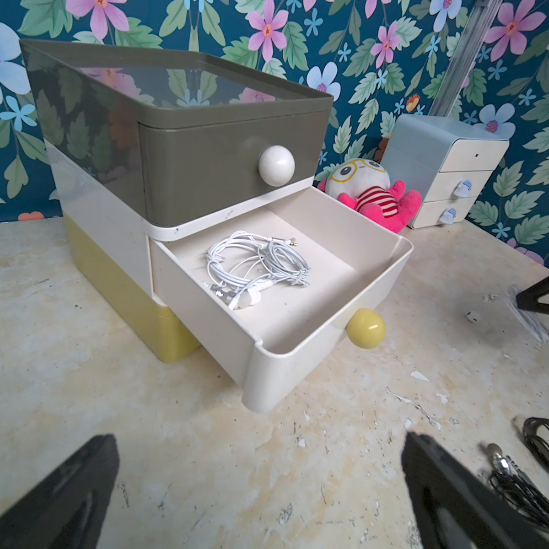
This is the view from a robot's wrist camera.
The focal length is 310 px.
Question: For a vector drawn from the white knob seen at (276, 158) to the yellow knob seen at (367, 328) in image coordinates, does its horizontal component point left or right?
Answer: Right.

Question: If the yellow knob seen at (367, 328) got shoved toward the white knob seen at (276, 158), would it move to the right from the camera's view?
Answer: No.

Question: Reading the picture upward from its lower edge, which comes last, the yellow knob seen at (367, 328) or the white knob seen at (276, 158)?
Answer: The white knob.

